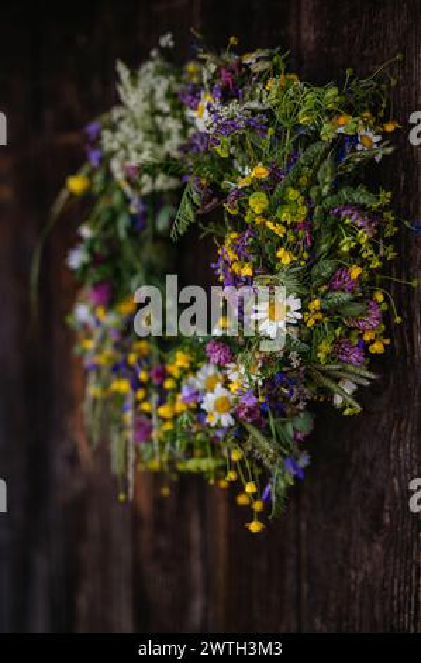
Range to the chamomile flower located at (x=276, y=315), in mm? ~737 millimetres
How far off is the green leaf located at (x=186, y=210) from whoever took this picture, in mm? ~765 millimetres
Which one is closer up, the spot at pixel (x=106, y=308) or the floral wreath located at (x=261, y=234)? the floral wreath located at (x=261, y=234)
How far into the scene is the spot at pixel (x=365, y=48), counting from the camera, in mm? ~801 millimetres
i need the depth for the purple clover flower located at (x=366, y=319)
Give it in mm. ~744 millimetres
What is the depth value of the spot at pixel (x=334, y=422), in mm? ~848 millimetres
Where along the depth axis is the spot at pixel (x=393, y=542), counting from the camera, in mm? ~825 millimetres
